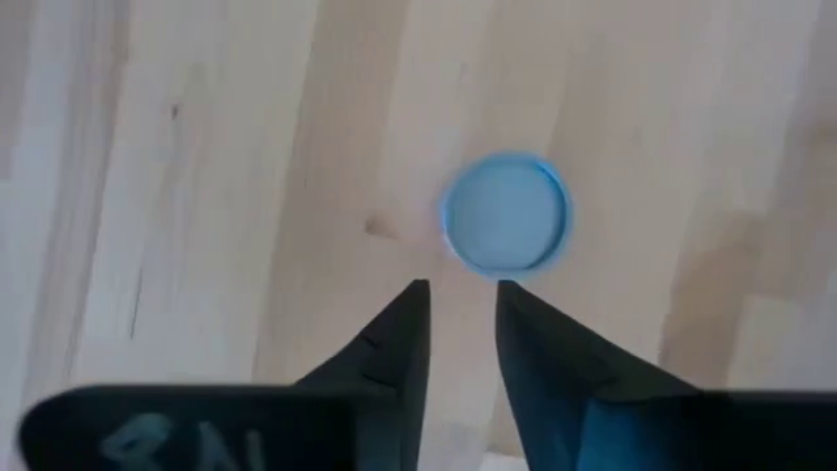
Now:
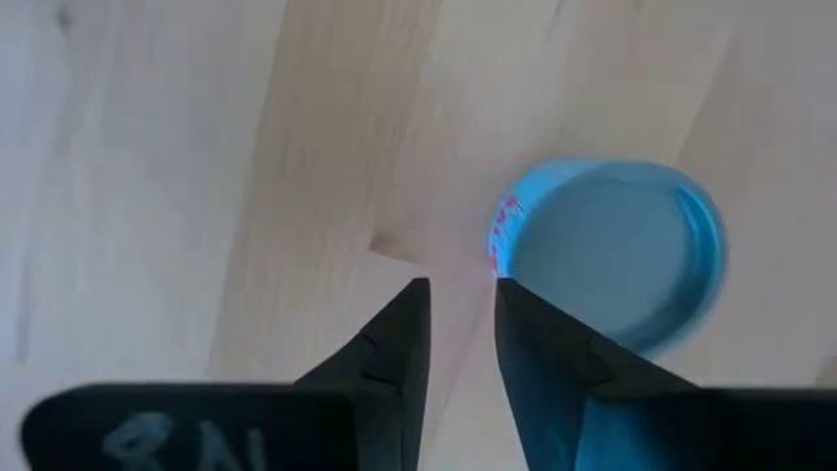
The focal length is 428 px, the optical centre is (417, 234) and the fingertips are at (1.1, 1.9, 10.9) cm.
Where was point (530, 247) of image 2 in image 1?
[459, 215]
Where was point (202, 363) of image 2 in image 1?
[254, 335]
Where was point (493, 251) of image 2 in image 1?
[440, 222]
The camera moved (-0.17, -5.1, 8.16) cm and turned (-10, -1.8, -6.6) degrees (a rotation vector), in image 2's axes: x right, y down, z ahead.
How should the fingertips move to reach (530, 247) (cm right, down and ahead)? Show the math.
Same point in image 1: (459, 215)
Lens distortion: small
Without the rotation = (459, 215) rotated by (10, 1.8, 6.6) degrees = (480, 145)
Disparity in y = 145 - 247 = -102 px
Pixels from centre = 145 - 234 = -89 px
Depth = (focal length × move down - pixels from centre × move ahead) / disparity = (428 × (-5.1) - (-89) × 8.16) / (-102) = (-2182.8 - (-726.24)) / (-102) = -1456.56 / (-102) = 14.3 cm
Right of the camera = (x - centre x) × depth / focal length = (530 - 417) × 14.3 / 428 = 3.8 cm
Down from the camera = (y - centre y) × depth / focal length = (247 - 234) × 14.3 / 428 = 0.4 cm
Offset = (right, down, depth) - fingertips = (3.8, 0.4, 14.3) - (1.1, 1.9, 10.9) = (2.7, -1.5, 3.4) cm
If I closed now, would that point be between the fingertips? no
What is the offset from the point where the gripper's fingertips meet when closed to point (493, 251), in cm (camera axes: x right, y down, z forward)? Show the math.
Same point in image 1: (440, 222)
Lens distortion: small
Without the rotation = (440, 222) rotated by (10, 1.8, 6.6) degrees = (460, 150)
Disparity in y = 150 - 251 = -101 px
Pixels from centre = 150 - 234 = -84 px
Depth = (focal length × move down - pixels from centre × move ahead) / disparity = (428 × (-5.1) - (-84) × 8.16) / (-101) = (-2182.8 - (-685.44)) / (-101) = -1497.36 / (-101) = 14.8 cm
Right of the camera = (x - centre x) × depth / focal length = (493 - 417) × 14.8 / 428 = 2.6 cm
Down from the camera = (y - centre y) × depth / focal length = (251 - 234) × 14.8 / 428 = 0.6 cm
Offset = (right, down, depth) - fingertips = (2.6, 0.6, 14.8) - (1.1, 1.9, 10.9) = (1.5, -1.3, 3.9) cm
If I closed now, would that point be between the fingertips? no
